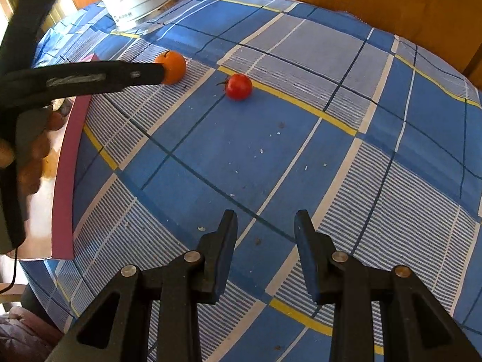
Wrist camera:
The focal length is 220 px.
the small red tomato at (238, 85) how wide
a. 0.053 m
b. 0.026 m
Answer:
b
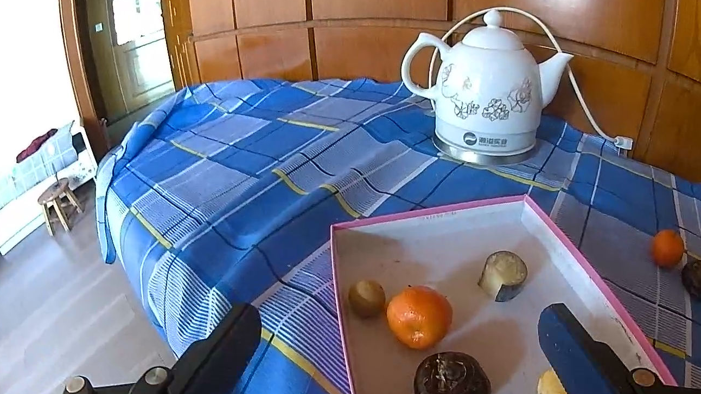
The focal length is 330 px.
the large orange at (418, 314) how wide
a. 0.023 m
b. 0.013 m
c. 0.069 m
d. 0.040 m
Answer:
d
